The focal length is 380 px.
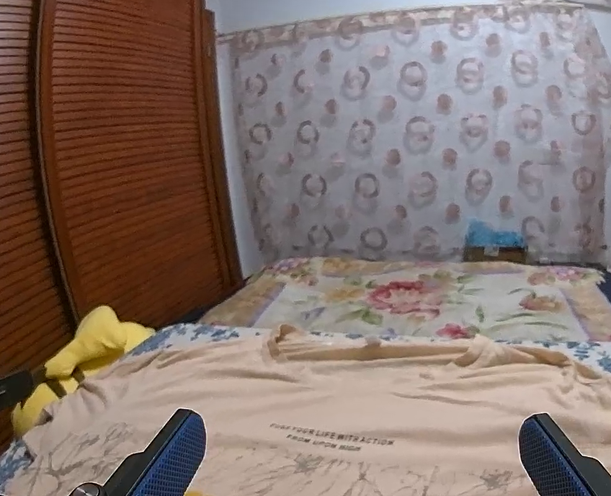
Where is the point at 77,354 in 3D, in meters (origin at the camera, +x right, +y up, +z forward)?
(-0.449, -0.184, 0.622)

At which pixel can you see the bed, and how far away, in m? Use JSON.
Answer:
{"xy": [435, 296], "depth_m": 1.207}

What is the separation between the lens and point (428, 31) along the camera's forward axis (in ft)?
5.987

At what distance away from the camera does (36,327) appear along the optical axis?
2.458ft

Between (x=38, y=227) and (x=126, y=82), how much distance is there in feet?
1.638

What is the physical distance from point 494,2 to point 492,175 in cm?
104.9

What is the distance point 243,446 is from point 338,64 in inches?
85.64

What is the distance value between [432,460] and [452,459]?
0.050ft

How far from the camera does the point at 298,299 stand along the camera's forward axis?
130.7 centimetres

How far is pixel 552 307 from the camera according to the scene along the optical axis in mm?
988

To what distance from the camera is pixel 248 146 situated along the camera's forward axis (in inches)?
93.30

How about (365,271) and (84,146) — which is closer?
(84,146)

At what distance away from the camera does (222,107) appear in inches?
92.98

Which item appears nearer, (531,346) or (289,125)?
(531,346)

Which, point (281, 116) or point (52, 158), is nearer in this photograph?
point (52, 158)

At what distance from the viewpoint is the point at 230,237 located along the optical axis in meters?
1.591

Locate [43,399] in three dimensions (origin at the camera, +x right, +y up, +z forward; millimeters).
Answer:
(-484, -241, 526)

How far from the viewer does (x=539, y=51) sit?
5.290ft
